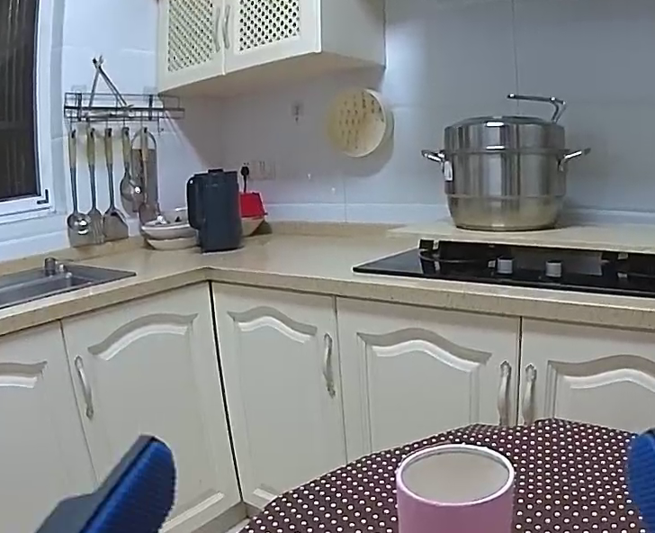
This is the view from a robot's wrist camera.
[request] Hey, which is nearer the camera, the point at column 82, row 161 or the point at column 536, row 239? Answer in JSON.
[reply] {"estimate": "point at column 536, row 239"}
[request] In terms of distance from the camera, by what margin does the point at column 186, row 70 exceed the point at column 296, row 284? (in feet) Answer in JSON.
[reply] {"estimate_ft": 1.7}
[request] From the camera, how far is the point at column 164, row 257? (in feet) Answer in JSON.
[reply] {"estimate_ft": 5.1}
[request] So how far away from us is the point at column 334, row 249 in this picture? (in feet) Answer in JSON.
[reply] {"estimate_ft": 5.0}
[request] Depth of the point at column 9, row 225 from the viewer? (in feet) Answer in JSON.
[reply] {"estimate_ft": 4.9}
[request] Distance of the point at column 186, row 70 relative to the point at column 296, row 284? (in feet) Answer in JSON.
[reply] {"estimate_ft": 3.2}
